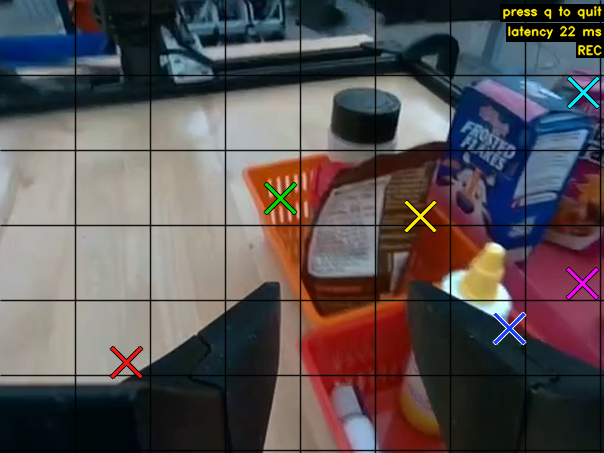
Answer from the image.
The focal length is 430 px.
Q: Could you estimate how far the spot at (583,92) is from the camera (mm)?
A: 270
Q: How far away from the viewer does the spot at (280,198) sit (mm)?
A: 335
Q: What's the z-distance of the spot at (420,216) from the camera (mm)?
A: 240
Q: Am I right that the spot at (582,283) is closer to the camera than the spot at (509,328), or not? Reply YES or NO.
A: NO.
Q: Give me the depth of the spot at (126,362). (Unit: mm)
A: 256
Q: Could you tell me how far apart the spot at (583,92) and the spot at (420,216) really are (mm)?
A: 143
